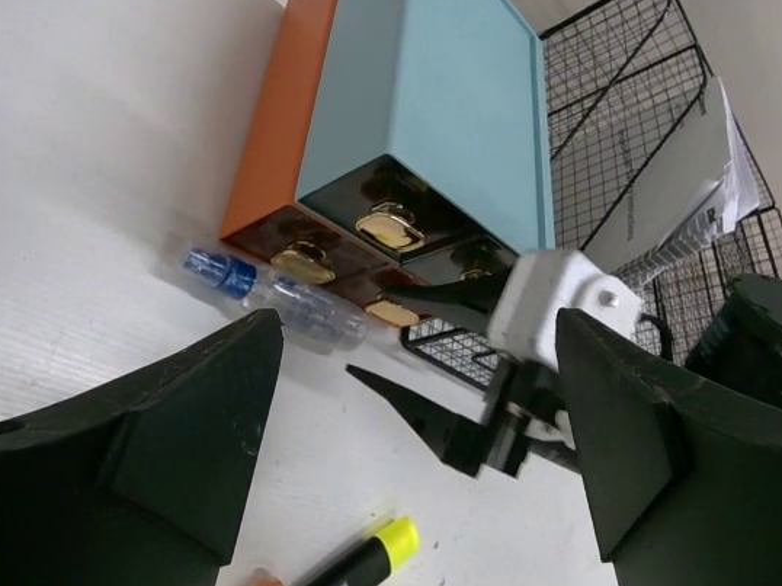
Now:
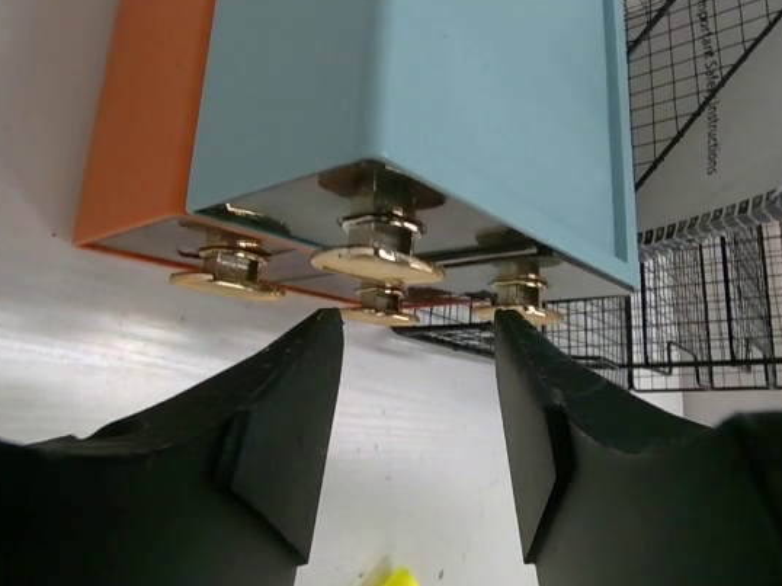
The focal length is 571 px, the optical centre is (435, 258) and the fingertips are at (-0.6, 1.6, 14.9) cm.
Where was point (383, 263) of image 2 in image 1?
[394, 229]
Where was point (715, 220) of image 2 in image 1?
[631, 267]
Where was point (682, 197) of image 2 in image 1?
[611, 257]
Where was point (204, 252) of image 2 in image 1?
[290, 245]
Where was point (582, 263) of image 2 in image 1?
[514, 252]
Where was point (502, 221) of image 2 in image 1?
[462, 210]
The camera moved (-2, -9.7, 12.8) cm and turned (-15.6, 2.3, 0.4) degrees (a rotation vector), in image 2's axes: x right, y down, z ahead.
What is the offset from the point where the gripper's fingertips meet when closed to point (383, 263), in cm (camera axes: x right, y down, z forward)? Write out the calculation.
In image 1: (394, 229)
Lens distortion: small
With the camera's turn undone = (394, 229) rotated by (15.6, -2.3, -0.4) degrees = (367, 67)
Shift in y = 67 - 263 = -196 px
Pixels from centre = 67 - 258 = -191 px
Depth = (focal length · move down - pixels from centre · move ahead) / shift = (571 · (-9.7) - (-191) · 12.8) / (-196) = (-5538.7 - (-2444.8)) / (-196) = -3093.9 / (-196) = 15.8 cm
Right of the camera = (x - centre x) · depth / focal length = (383 - 435) · 15.8 / 571 = -1.4 cm
Down from the camera = (y - centre y) · depth / focal length = (263 - 258) · 15.8 / 571 = 0.1 cm
From the fingertips = (right, down, depth) - fingertips = (-1.4, 0.1, 15.8) - (-0.6, 1.6, 14.9) = (-0.8, -1.5, 0.9) cm
Between the fingers? no
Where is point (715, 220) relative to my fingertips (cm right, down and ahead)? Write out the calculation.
In image 1: (631, 267)
Lens distortion: small
With the camera's turn undone = (631, 267) rotated by (15.6, -2.3, -0.4) degrees = (611, 108)
Shift in y = 108 - 220 = -112 px
Pixels from centre = 108 - 258 = -150 px
Depth = (focal length · move down - pixels from centre · move ahead) / shift = (571 · (-9.7) - (-150) · 12.8) / (-112) = (-5538.7 - (-1920)) / (-112) = -3618.7 / (-112) = 32.3 cm
Right of the camera ≈ 16.0 cm
Down from the camera ≈ -2.2 cm
From the fingertips = (right, down, depth) - fingertips = (16.0, -2.2, 32.3) - (-0.6, 1.6, 14.9) = (16.6, -3.8, 17.4) cm
Between the fingers? no
